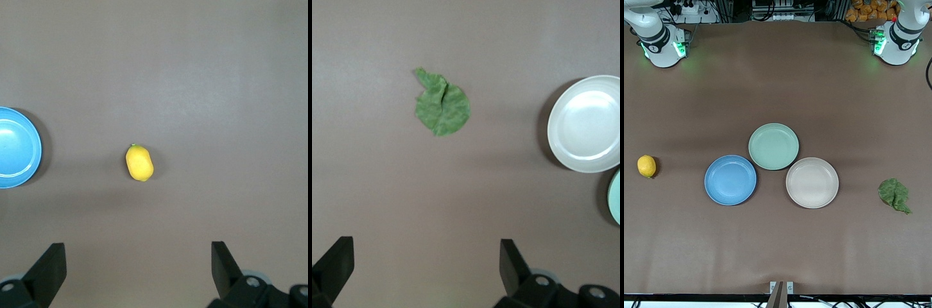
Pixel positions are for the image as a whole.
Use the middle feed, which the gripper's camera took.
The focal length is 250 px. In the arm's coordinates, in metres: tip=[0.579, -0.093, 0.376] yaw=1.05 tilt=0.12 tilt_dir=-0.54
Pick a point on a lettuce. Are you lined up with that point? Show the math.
Lettuce: at (442, 108)
Where the gripper would land: (438, 148)
Error right in the picture ~ 0.011 m
Error up in the picture ~ 0.086 m
Picture right, in the arm's axes = (cos(yaw), sin(yaw)) = (cos(1.05), sin(1.05)) = (0.498, 0.867)
Picture up, in the arm's axes = (-sin(yaw), cos(yaw)) = (-0.867, 0.498)
Move = error right * picture right + error up * picture up = 0.011 * (0.498, 0.867) + 0.086 * (-0.867, 0.498) = (-0.069, 0.052) m
Goal = tip + move = (0.579, -0.093) + (-0.069, 0.052) = (0.510, -0.041) m
Distance to move = sqrt((-0.069)**2 + 0.052**2) = 0.086 m
Lined up (within 0.02 m)? 0.086 >= 0.02, so no
